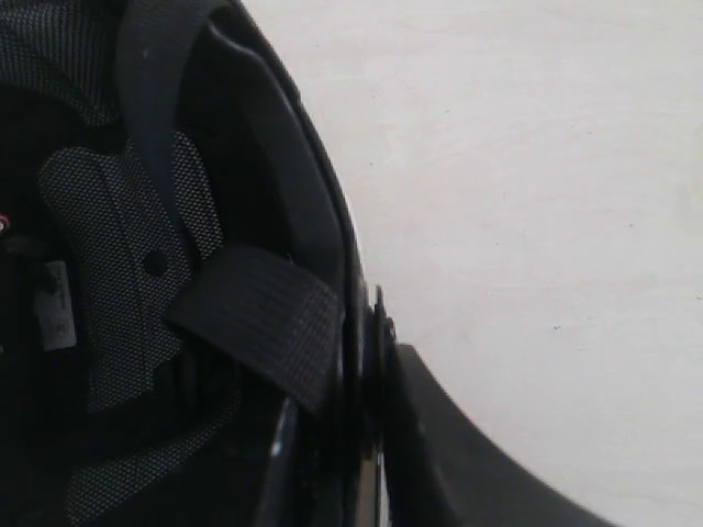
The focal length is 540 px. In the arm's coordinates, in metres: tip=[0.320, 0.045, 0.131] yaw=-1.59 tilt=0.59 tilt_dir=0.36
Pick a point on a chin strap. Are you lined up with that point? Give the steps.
Chin strap: at (258, 313)
Going straight down, the gripper lands at: (347, 383)
Error right in the picture: about -0.013 m
Error up in the picture: about 0.014 m
Picture right, in the arm's axes = (cos(yaw), sin(yaw)) = (cos(-1.59), sin(-1.59)) = (-0.019, -1.000)
Picture up, in the arm's axes = (-sin(yaw), cos(yaw)) = (1.000, -0.019)
Move = error right * picture right + error up * picture up = -0.013 * (-0.019, -1.000) + 0.014 * (1.000, -0.019) = (0.014, 0.013) m
Target = tip + move = (0.320, 0.045) + (0.014, 0.013) = (0.334, 0.058) m
Length of the move = sqrt(0.014^2 + 0.013^2) = 0.019 m
Lined up (within 0.02 m)? 0.019 < 0.02, so yes
